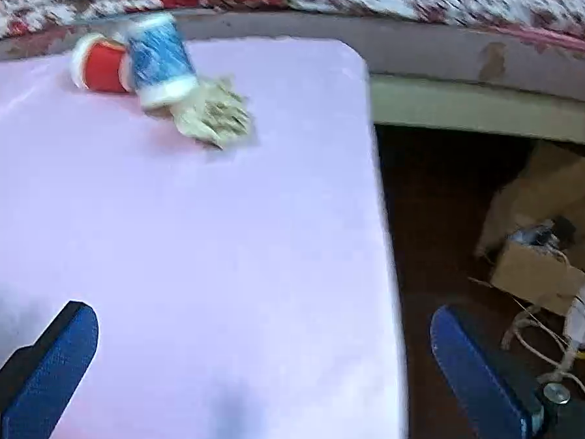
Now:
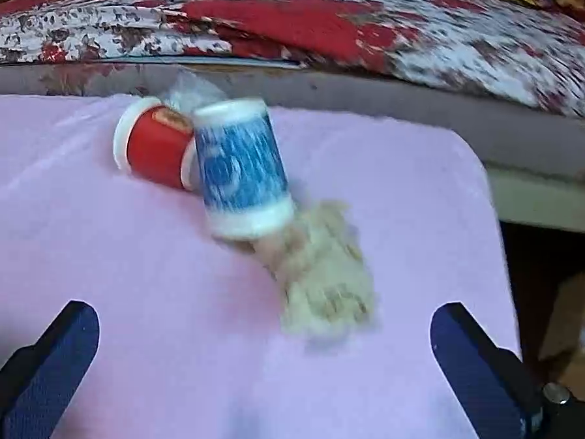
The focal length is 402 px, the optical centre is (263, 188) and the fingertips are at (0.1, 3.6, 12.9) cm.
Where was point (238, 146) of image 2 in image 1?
[154, 41]
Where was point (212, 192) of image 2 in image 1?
[139, 75]
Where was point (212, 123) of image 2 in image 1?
[135, 28]
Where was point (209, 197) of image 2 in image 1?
[138, 81]
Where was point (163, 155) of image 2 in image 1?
[107, 67]
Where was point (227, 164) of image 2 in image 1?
[147, 53]
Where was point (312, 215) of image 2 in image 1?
[209, 82]
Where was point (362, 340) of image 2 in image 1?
[247, 151]
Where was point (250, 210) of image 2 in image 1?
[165, 82]
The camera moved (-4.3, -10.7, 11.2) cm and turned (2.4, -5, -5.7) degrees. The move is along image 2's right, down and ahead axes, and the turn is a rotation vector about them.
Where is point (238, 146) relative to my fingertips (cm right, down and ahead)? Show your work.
In image 1: (154, 41)
Lens distortion: too large to triangulate
Depth by eye ≈ 26.3 cm
Right of the camera = (x − centre x) × depth ÷ focal length = (238 − 263) × 26.3 ÷ 402 = -1.6 cm
Down from the camera = (y − centre y) × depth ÷ focal length = (146 − 188) × 26.3 ÷ 402 = -2.7 cm
From the fingertips = (right, down, depth) − fingertips = (-1.6, -2.7, 26.3) − (0.1, 3.6, 12.9) = (-1.7, -6.3, 13.4) cm
Between the fingers? no
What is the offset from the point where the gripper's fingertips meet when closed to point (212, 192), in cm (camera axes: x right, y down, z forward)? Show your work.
In image 1: (139, 75)
Lens distortion: too large to triangulate
Depth by eye ≈ 27.6 cm
Right of the camera = (x − centre x) × depth ÷ focal length = (212 − 263) × 27.6 ÷ 402 = -3.5 cm
Down from the camera = (y − centre y) × depth ÷ focal length = (192 − 188) × 27.6 ÷ 402 = 0.3 cm
From the fingertips = (right, down, depth) − fingertips = (-3.5, 0.3, 27.6) − (0.1, 3.6, 12.9) = (-3.6, -3.3, 14.7) cm
Between the fingers? no
